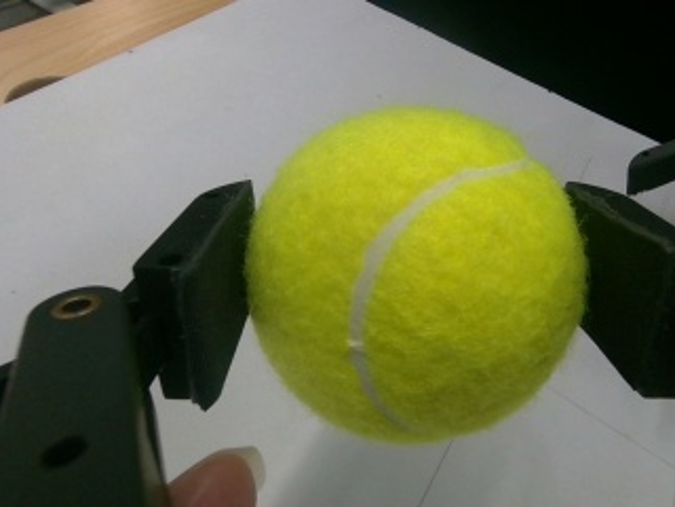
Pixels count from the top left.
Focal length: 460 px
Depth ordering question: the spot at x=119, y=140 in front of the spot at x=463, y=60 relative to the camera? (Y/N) Y
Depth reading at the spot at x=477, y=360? approx. 77 millimetres
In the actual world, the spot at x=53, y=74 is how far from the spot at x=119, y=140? approx. 114 millimetres
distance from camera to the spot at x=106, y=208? approx. 240 millimetres
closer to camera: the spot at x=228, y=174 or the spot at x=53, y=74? the spot at x=228, y=174
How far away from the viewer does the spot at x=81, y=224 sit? approx. 232 millimetres
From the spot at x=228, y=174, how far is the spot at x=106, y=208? approx. 64 millimetres
